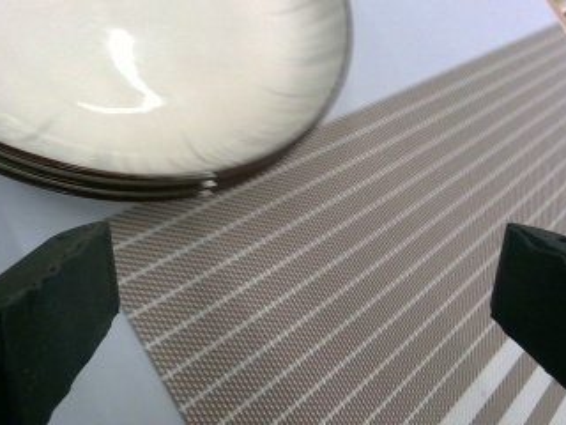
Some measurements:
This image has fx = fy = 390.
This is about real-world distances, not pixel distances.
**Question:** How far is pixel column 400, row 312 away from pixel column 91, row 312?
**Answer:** 0.15 meters

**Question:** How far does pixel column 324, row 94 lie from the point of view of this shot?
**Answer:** 0.16 meters

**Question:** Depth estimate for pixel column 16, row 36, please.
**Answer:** 0.14 meters

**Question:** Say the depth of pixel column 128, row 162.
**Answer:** 0.14 meters

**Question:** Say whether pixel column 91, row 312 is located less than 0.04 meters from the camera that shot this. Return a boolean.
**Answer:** false

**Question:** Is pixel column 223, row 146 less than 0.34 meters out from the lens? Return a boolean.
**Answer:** true

